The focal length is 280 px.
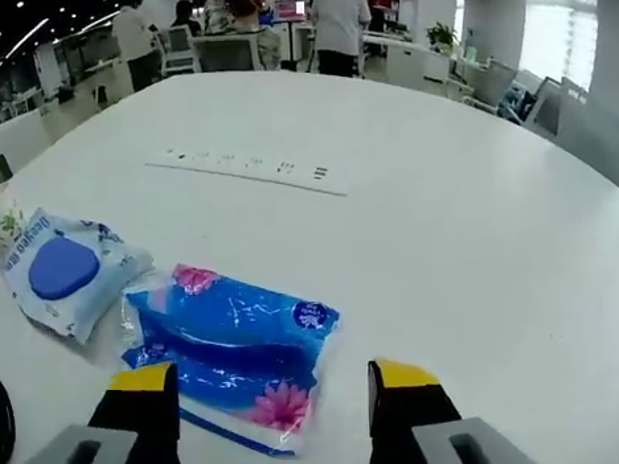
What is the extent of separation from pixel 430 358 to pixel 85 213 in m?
0.399

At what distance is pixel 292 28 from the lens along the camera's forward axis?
2.509m

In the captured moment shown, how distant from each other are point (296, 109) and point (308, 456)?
529 millimetres

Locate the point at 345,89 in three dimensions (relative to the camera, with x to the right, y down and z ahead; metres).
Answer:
(0.100, -0.358, 0.637)

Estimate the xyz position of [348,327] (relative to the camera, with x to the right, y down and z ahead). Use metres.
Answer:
(0.029, 0.067, 0.190)

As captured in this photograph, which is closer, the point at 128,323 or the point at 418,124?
the point at 128,323

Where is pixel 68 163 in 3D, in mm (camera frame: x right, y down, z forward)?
(-456, -145, 379)

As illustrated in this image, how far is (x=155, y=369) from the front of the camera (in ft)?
0.277

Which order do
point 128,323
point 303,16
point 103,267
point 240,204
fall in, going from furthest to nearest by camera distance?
point 303,16, point 240,204, point 103,267, point 128,323

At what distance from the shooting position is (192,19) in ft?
6.579

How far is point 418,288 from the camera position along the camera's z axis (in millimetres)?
217

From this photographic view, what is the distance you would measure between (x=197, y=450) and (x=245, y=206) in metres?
0.226

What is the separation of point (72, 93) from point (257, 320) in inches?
249.83

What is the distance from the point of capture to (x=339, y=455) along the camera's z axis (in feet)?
0.410

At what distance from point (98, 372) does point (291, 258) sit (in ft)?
0.599

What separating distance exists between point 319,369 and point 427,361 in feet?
0.257

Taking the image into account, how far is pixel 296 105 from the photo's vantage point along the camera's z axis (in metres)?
0.522

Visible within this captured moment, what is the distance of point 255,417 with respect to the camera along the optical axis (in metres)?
0.134

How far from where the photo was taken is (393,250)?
24.7 cm

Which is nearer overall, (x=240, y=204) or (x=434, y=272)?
(x=434, y=272)

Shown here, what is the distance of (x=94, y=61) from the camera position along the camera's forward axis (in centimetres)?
340.5

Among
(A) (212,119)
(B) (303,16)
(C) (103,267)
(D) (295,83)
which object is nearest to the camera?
(C) (103,267)
